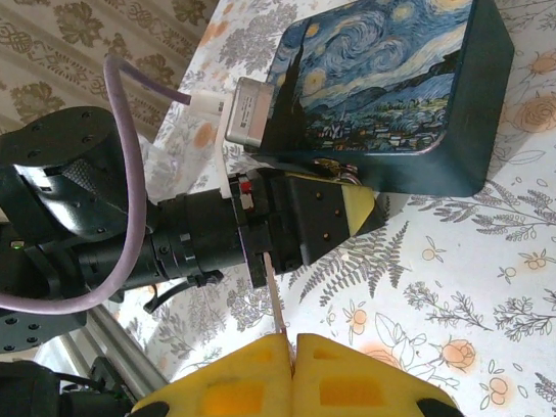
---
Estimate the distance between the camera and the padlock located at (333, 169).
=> 0.277 meters
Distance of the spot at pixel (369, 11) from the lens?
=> 0.281 meters
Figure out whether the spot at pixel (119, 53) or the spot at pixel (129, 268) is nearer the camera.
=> The spot at pixel (129, 268)
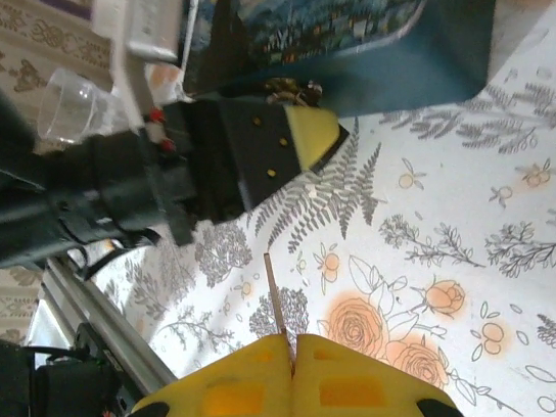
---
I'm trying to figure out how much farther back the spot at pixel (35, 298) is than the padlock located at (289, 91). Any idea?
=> 0.450 meters
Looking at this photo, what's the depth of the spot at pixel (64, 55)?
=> 0.610 meters
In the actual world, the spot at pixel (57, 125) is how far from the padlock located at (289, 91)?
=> 0.347 meters
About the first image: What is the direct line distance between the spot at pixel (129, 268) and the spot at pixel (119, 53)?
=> 0.583 meters
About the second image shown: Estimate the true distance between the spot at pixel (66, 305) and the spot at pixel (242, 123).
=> 0.490 meters
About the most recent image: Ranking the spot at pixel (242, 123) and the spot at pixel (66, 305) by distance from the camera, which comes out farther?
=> The spot at pixel (66, 305)
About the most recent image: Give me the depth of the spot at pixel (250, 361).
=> 0.077 meters
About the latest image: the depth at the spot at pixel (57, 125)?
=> 0.446 meters
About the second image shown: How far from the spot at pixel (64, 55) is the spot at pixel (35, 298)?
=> 0.392 meters
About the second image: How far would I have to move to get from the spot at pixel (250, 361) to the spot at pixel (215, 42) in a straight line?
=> 0.195 meters
